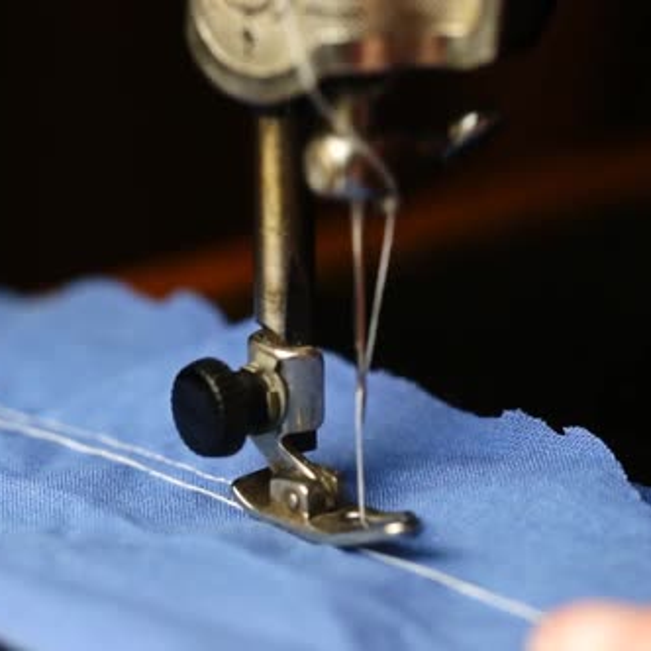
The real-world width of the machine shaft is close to 0.2in.
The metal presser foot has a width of 0.5in.
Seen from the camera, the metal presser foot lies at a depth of 11.6in.
